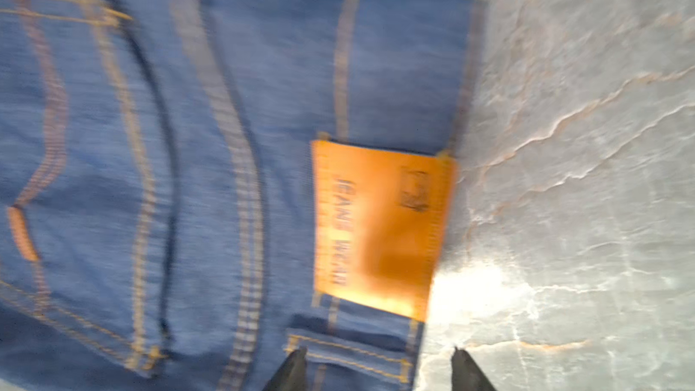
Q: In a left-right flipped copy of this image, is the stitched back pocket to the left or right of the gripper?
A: right
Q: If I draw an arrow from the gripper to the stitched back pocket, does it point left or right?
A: left
